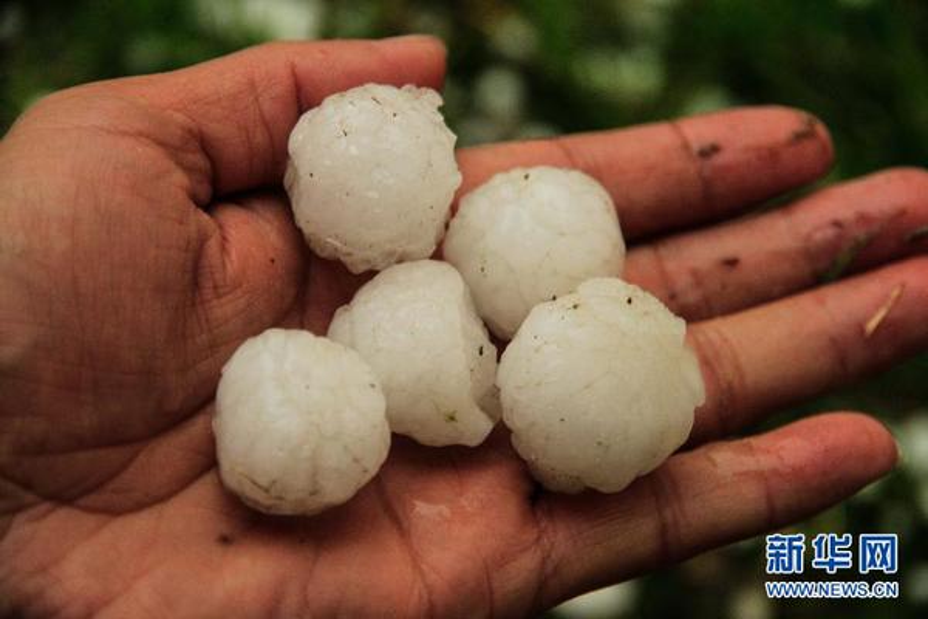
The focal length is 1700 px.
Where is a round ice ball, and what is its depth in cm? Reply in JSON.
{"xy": [599, 387], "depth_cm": 29.3}
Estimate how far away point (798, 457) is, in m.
0.317
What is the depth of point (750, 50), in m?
0.428
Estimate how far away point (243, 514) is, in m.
0.293
